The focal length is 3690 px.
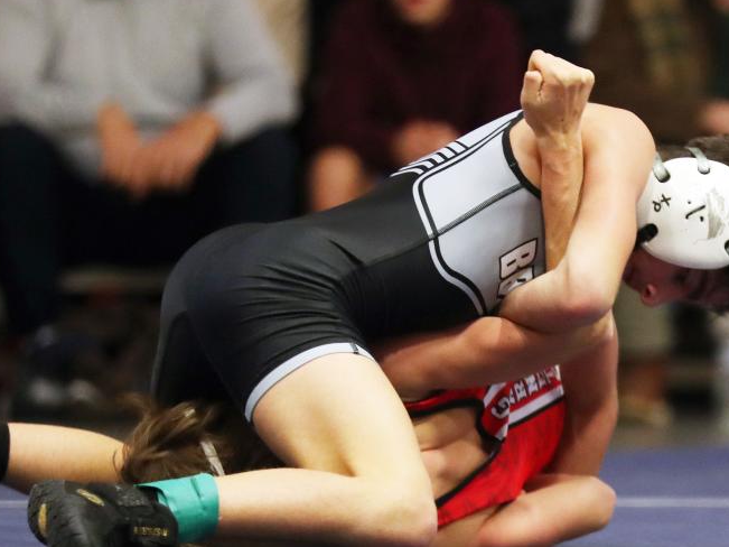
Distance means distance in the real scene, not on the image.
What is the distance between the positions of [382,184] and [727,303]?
0.61 meters

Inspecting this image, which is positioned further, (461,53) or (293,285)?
(461,53)

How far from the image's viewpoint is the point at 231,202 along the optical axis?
11.2 meters

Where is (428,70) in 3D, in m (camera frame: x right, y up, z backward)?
(0.21, 0.65, -11.88)

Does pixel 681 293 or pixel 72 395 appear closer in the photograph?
pixel 681 293

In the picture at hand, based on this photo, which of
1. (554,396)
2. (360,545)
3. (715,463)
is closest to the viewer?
(360,545)

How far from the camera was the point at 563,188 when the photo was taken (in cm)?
560

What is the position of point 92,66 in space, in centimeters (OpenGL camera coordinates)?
(-85, 64, -1150)

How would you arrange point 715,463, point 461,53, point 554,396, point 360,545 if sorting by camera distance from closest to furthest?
point 360,545 < point 554,396 < point 715,463 < point 461,53

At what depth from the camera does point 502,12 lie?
12152 mm

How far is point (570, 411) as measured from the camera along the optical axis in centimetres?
624

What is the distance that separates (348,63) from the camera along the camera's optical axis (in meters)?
11.9

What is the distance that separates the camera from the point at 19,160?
1100 cm

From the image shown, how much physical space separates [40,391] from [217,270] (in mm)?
5057

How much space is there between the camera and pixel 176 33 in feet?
38.5

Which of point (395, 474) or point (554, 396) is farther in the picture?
point (554, 396)

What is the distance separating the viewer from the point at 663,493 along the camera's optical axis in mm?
8433

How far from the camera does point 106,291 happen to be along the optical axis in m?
12.1

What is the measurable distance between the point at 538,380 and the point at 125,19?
18.5 feet

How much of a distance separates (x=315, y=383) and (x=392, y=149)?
6.31 metres

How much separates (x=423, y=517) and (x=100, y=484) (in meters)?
0.52

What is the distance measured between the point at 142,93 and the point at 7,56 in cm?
46

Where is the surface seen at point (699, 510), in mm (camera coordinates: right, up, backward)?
(703, -497, -7753)
